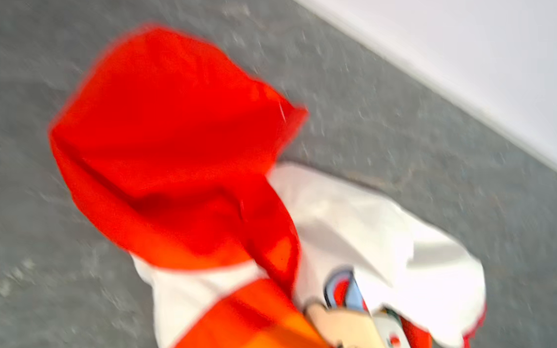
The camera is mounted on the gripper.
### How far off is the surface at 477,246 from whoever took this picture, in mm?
428mm

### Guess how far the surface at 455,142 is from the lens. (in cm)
47.7cm

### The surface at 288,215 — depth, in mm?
300mm

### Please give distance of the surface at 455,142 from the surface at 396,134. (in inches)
4.0in

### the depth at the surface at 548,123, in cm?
52.3cm

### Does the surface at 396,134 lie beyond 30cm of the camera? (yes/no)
yes

